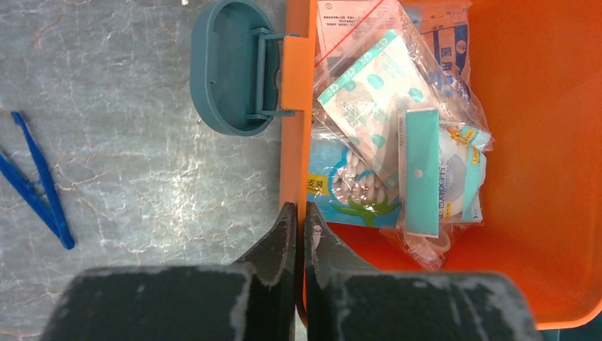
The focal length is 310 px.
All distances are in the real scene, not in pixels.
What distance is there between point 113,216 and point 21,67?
12.2cm

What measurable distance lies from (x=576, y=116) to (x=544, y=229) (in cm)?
6.8

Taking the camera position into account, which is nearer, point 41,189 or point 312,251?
point 312,251

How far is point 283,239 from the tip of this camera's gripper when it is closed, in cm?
5.3

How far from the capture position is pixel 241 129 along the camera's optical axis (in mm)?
157

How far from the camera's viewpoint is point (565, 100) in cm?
17.7

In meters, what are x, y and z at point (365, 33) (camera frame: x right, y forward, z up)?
(0.038, 0.194, 0.087)

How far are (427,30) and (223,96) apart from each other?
16.1 centimetres

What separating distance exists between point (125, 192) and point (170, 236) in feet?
0.16

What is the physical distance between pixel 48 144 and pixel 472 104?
1.013 feet

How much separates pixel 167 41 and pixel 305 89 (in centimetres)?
16.3

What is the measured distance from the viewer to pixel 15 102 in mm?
217

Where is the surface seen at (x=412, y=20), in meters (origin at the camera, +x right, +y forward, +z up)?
(0.077, 0.222, 0.110)

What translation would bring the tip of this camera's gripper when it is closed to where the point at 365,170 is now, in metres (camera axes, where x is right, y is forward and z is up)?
(0.041, 0.050, 0.019)

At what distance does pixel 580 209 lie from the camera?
168mm

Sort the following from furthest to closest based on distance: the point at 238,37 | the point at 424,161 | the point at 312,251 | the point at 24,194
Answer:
the point at 24,194
the point at 424,161
the point at 238,37
the point at 312,251

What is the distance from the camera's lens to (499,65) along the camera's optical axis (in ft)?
0.69

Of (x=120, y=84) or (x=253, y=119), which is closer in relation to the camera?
(x=253, y=119)

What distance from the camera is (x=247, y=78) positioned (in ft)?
0.52

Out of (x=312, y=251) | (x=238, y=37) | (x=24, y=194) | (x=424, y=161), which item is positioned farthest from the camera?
(x=24, y=194)

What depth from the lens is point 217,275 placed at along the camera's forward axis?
0.03 meters

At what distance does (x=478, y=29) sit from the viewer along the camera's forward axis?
0.722 ft

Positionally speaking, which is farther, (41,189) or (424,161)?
(41,189)

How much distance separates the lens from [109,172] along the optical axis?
237 millimetres

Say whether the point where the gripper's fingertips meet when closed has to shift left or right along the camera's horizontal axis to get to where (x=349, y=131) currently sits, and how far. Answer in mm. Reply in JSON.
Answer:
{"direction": "right", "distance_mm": 29}

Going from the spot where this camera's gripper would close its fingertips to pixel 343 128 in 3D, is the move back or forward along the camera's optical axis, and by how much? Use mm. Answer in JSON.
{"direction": "forward", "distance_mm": 41}

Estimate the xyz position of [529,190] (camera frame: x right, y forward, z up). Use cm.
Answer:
(14.3, 19.4, -1.2)
